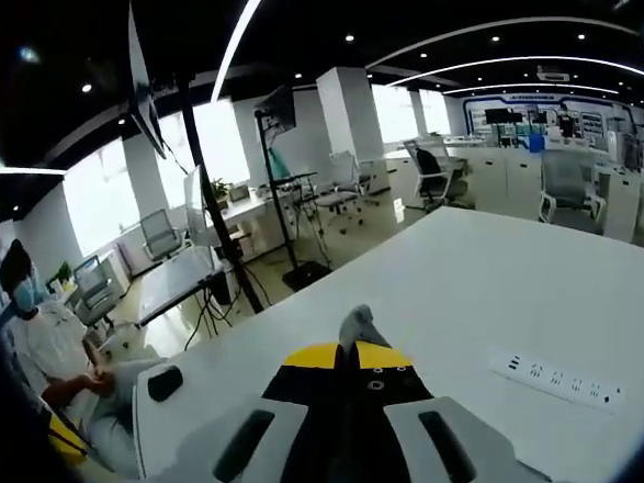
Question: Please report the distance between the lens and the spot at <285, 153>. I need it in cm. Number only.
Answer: 432

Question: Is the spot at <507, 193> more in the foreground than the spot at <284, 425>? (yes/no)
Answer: No.

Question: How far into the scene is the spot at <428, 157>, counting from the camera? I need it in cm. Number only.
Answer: 208

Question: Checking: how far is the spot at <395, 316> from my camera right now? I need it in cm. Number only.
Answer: 41

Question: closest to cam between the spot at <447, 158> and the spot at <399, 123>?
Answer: spot at <447, 158>

